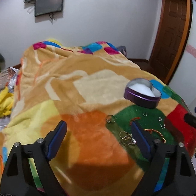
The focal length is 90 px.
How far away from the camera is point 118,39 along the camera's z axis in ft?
4.57

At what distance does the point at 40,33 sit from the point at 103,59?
1.26 meters

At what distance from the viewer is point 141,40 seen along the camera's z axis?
4.968ft

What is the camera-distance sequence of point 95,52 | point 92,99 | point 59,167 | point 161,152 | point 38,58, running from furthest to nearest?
1. point 95,52
2. point 38,58
3. point 92,99
4. point 59,167
5. point 161,152

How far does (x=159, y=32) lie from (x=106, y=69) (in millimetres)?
2051

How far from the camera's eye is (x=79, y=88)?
0.818 ft

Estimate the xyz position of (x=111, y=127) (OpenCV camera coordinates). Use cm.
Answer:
(2.6, 5.7, 17.3)

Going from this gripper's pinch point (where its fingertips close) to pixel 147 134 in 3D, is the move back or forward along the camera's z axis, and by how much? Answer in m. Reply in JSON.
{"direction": "back", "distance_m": 0.052}

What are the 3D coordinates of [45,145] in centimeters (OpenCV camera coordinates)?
(-4.7, 4.3, 6.5)

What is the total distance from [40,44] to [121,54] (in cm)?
62.4

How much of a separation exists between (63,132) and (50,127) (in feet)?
0.15

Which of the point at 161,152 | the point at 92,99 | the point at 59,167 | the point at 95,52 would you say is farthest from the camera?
the point at 95,52

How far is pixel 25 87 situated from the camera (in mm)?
346

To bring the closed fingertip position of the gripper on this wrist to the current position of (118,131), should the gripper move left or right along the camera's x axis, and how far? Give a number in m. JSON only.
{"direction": "right", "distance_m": 0.038}

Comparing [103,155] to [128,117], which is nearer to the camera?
[103,155]

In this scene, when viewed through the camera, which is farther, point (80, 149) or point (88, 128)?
point (88, 128)

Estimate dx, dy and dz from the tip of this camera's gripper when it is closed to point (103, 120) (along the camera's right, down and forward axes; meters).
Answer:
(0.010, 0.013, 0.053)

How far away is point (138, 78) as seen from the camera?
264mm

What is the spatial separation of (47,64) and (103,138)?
1.533 feet

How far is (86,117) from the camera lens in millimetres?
184

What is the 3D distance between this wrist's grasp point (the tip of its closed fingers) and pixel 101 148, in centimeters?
4.1

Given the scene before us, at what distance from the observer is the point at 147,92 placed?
234 mm

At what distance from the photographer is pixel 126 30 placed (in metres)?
1.28

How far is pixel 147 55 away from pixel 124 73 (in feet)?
6.96

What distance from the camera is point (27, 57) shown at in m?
0.43

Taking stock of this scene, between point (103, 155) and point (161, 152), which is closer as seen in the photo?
point (161, 152)

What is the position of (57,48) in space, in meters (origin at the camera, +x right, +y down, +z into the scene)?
(-0.253, -0.309, 0.484)
